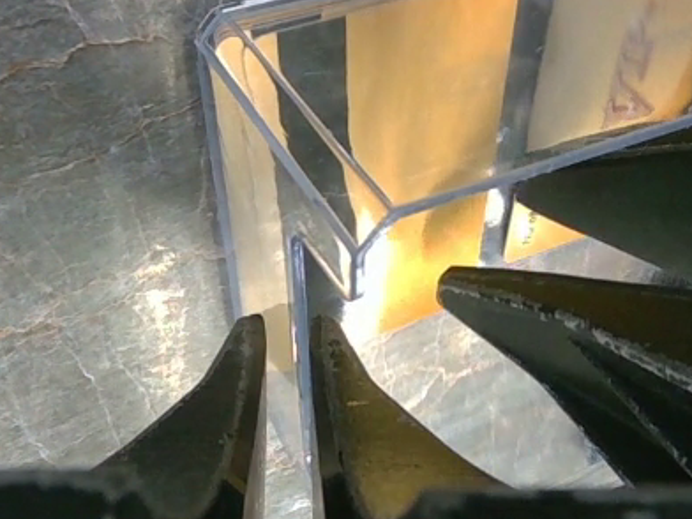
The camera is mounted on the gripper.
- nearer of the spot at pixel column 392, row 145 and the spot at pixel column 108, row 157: spot at pixel column 108, row 157
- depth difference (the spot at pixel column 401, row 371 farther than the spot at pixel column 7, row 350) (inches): 2.9
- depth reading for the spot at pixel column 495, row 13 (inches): 6.1
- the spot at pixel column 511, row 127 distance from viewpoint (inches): 6.9
